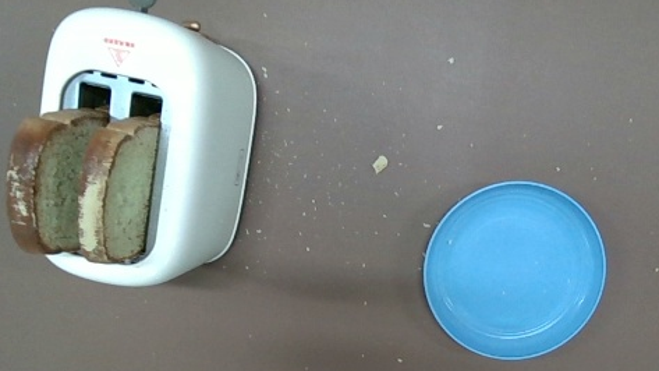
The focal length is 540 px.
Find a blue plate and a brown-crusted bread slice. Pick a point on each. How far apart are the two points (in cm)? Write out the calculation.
Blue plate: at (516, 264), depth ≈ 60.6 cm
Brown-crusted bread slice: at (48, 149), depth ≈ 36.7 cm
Offset across the image ≈ 38.3 cm
Depth offset = 60.6 - 36.7 = 23.9 cm
Distance = sqrt(offset across the image^2 + depth offset^2) = sqrt(38.3^2 + 23.9^2) = 45.1 cm
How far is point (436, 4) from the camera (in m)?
0.559
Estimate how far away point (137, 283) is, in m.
0.455
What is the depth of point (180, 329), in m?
0.628
